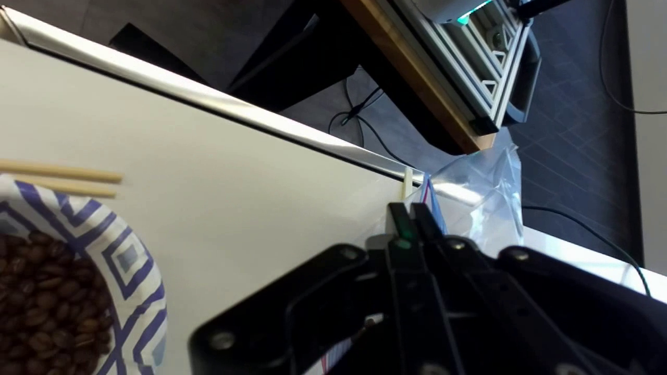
* **pixel (310, 119) camera range:** 132.5 centimeters.
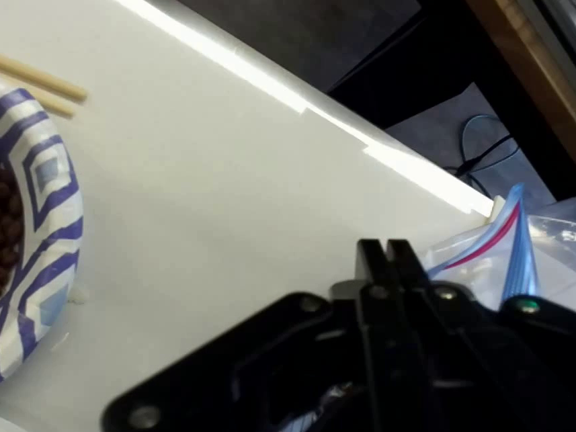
* **pixel (222, 240) camera range:** 25.3 centimeters.
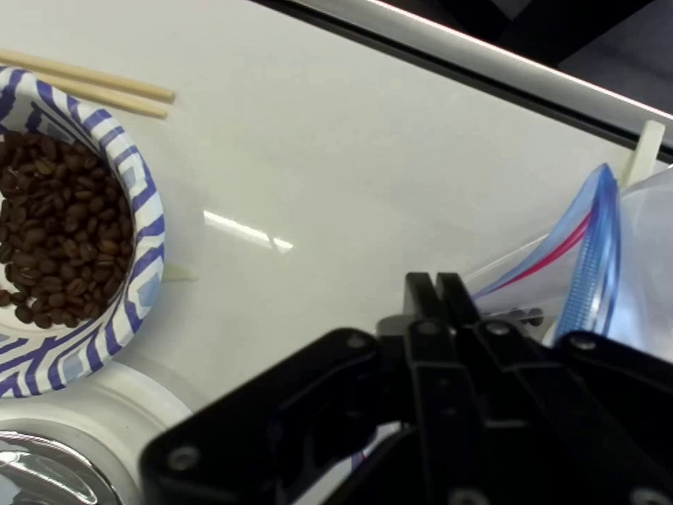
* **pixel (402, 110) camera range:** 26.5 centimeters.
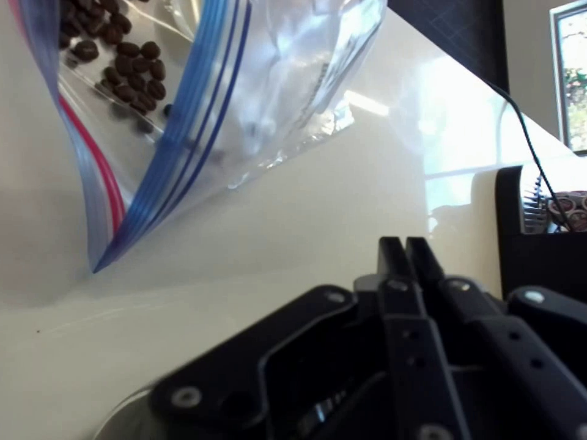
* **pixel (583, 110) camera range:** 373.9 centimeters.
